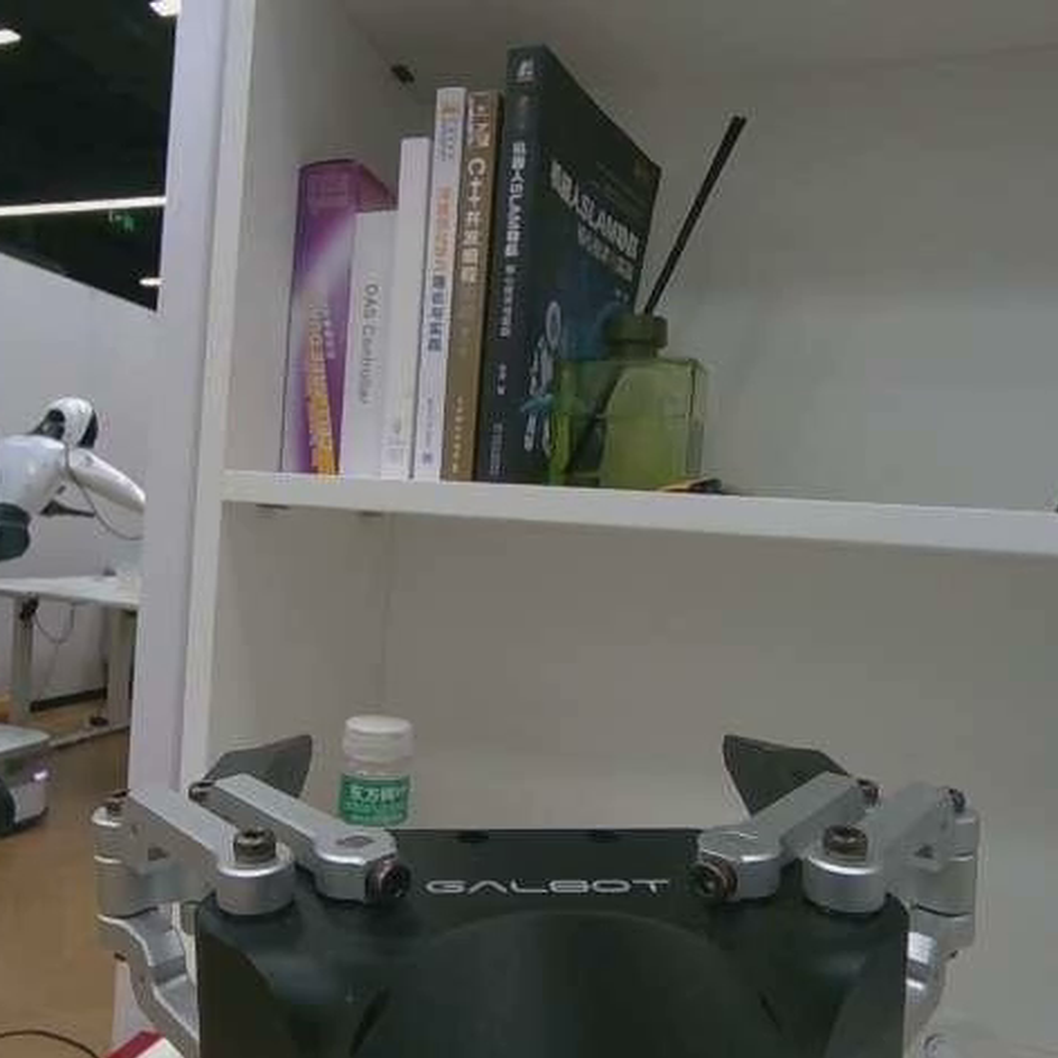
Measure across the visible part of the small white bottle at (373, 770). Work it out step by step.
True span ≈ 3.8 cm
Edge pixels: (344, 769), (409, 772)
Span in the image = √((409 - 344)² + (772 - 769)²) = 65 px
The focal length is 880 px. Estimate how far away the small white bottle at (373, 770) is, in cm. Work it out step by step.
Distance = focal length × true span / span in the image = 880 × 3.8 / 65 = 51.4 cm
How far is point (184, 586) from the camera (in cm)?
81.0
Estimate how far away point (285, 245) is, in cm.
56.2
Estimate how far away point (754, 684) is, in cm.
64.3
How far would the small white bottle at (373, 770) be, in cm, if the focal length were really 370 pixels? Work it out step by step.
Distance = focal length × true span / span in the image = 370 × 3.8 / 65 = 21.6 cm
